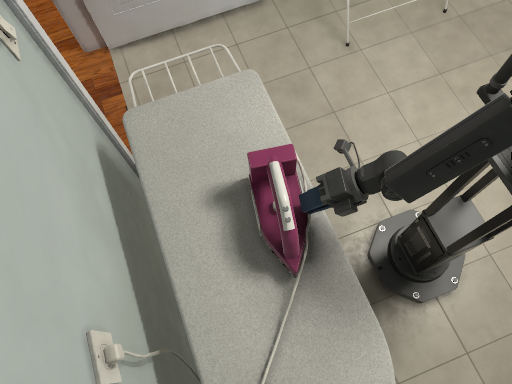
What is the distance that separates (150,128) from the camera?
3.349 feet

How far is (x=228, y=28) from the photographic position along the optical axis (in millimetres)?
2284

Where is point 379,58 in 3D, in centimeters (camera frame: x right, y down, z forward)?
(66.3, -71.7, 215.7)

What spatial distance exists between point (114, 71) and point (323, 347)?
1.931 metres

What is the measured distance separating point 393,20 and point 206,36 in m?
1.054

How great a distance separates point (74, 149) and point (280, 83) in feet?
4.578

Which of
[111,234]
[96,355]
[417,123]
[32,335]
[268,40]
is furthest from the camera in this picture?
[268,40]

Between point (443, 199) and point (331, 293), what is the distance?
22.40 inches

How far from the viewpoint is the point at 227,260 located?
882mm

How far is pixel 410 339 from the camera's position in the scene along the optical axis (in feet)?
5.310

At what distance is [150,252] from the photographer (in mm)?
1341

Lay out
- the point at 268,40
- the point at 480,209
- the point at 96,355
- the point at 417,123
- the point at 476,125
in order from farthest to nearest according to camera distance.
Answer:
1. the point at 268,40
2. the point at 417,123
3. the point at 480,209
4. the point at 96,355
5. the point at 476,125

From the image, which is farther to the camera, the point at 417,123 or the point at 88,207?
the point at 417,123

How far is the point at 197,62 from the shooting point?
86.67 inches

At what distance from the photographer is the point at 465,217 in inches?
52.26

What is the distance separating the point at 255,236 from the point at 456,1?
215.0 centimetres

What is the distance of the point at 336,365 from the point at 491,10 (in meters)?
2.304

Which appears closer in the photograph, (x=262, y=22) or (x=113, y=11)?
(x=113, y=11)

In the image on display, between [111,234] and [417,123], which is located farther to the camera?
[417,123]

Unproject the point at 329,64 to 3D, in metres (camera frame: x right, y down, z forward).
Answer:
(0.395, -0.684, 2.157)

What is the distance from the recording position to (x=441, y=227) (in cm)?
131.8

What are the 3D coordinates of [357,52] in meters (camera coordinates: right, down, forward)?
(0.550, -0.757, 2.179)

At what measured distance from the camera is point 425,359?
62.53 inches
